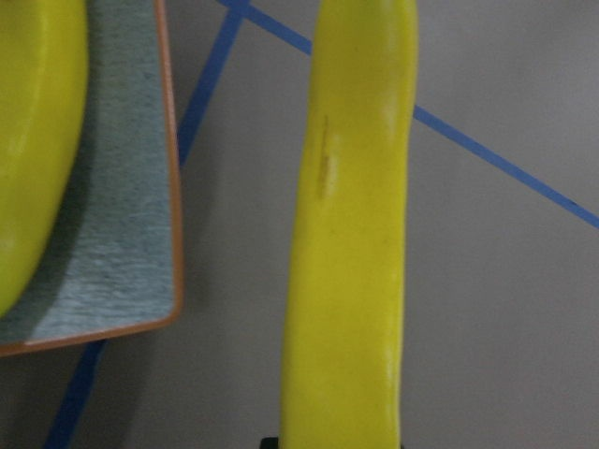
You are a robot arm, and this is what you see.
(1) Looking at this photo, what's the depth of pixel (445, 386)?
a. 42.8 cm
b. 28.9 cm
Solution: b. 28.9 cm
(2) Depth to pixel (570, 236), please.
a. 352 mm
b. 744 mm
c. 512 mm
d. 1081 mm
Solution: a. 352 mm
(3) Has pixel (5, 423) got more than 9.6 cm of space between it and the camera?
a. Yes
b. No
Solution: a. Yes
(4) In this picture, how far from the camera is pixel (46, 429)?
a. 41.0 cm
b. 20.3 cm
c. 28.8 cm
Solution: b. 20.3 cm
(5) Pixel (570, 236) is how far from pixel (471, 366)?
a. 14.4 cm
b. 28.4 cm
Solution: a. 14.4 cm
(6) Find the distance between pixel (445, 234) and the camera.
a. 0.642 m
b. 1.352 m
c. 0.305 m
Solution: c. 0.305 m
